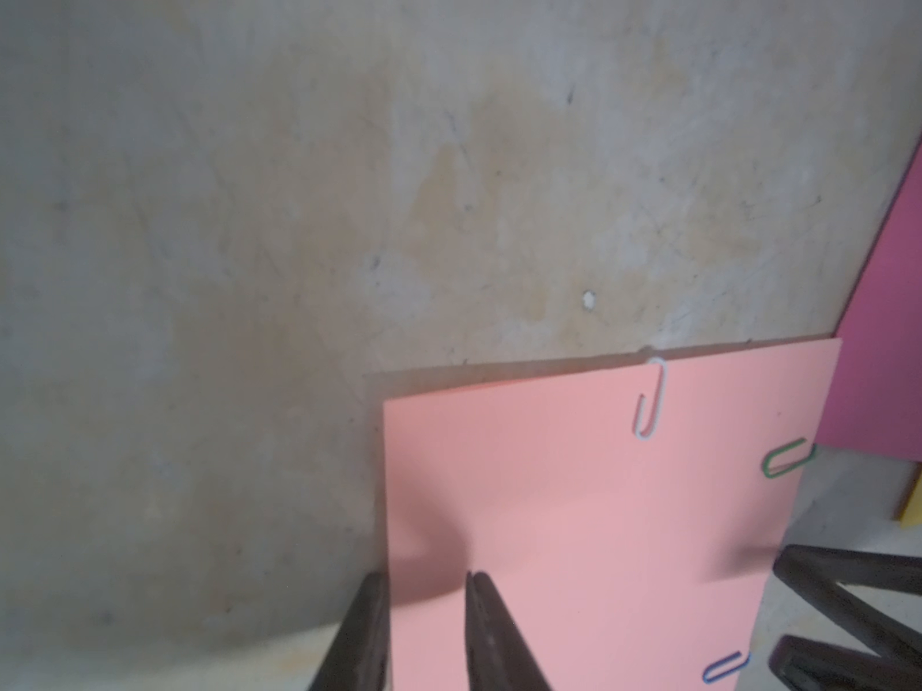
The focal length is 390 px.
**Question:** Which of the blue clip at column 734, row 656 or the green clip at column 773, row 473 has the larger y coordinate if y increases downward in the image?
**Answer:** the blue clip

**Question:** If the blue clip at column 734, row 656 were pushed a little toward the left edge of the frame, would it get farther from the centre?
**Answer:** no

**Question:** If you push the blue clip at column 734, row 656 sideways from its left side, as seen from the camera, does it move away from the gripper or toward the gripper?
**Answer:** away from the gripper

